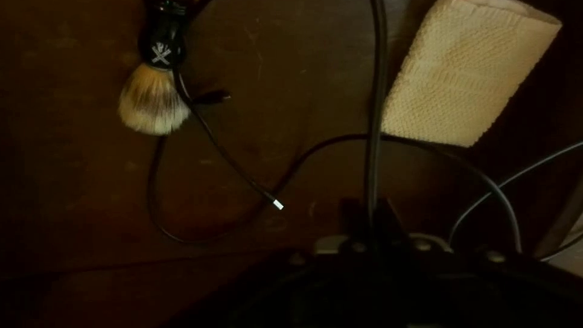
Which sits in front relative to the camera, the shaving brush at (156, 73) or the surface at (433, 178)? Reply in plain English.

The nearer to the camera, of the shaving brush at (156, 73) and the surface at (433, 178), is the shaving brush at (156, 73).

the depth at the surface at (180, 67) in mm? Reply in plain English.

The distance from the camera to the surface at (180, 67) comes out to 359 mm.

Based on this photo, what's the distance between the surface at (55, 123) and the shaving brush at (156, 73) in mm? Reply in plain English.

distance from the surface at (55, 123) to the shaving brush at (156, 73) is roughly 97 mm

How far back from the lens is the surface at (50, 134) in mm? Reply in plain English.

The range from the camera to the surface at (50, 134) is 371 mm.

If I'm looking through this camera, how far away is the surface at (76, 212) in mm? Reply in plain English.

Relative to the camera, the surface at (76, 212) sits at a depth of 420 mm.

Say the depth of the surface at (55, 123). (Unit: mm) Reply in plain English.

In camera coordinates, the surface at (55, 123) has a depth of 366 mm.

